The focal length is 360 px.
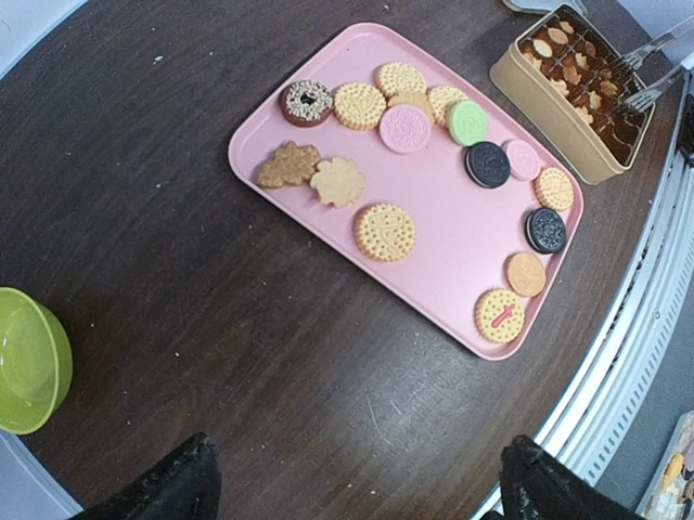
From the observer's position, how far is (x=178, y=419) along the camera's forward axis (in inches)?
9.96

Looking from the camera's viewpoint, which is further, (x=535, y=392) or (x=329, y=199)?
(x=535, y=392)

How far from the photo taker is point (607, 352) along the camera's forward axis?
335 mm

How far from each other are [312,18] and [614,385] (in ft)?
1.70

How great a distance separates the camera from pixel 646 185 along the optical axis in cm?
38.2

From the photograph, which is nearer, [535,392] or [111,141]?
[111,141]

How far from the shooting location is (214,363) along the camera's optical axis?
265mm

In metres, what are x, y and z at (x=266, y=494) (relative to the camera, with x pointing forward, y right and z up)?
(0.257, -0.074, -0.184)

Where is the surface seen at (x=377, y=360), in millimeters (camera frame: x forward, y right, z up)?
(289, 17, -72)

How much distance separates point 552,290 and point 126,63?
19.22 inches

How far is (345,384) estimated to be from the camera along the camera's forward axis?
0.924ft

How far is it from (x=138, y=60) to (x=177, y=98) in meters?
0.08

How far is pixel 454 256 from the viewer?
308 mm

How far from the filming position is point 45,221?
0.25 m

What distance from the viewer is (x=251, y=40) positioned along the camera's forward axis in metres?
0.30

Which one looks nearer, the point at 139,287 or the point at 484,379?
the point at 139,287

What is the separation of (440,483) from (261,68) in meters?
0.42

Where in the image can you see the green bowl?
(27, 358)
